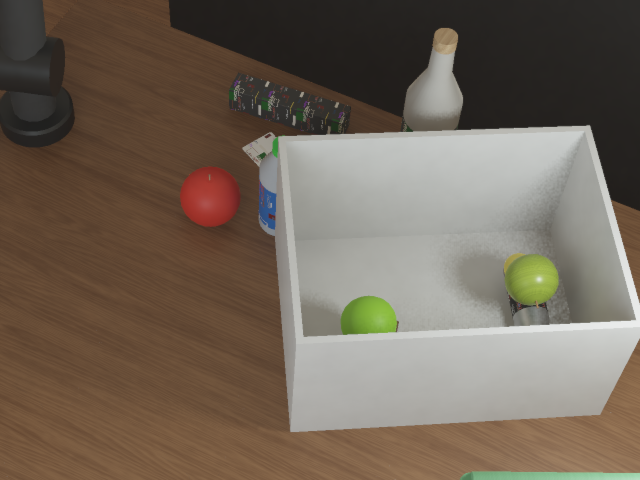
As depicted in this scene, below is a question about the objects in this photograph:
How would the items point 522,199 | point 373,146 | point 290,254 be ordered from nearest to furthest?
point 290,254
point 373,146
point 522,199

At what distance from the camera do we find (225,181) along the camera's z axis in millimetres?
1667

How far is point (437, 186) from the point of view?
1.626 meters

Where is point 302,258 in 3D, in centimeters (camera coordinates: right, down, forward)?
(-2.4, 2.6, 168.5)

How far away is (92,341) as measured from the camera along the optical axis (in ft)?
5.237

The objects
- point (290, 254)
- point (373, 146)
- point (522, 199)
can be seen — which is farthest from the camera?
point (522, 199)

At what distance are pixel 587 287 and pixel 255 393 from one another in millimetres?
449

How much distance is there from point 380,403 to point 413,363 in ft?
0.331

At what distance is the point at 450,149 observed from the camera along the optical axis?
1.564 meters

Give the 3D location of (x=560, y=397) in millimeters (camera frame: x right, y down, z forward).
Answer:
(300, 196, 1521)

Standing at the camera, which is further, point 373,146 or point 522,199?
point 522,199

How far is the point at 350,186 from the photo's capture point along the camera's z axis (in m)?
1.610

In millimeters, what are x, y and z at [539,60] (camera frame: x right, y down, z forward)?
(361, -295, 2004)

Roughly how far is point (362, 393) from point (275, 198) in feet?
1.032

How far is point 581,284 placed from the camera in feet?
5.242

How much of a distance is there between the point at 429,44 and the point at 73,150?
66.2cm

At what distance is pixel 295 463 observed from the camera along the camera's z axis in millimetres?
1511

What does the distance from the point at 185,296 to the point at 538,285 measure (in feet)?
1.540

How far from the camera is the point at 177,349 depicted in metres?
1.596

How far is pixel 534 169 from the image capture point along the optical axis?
1.614 m

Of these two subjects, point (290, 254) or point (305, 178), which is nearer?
point (290, 254)

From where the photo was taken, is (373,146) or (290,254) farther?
(373,146)

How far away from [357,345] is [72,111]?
655mm
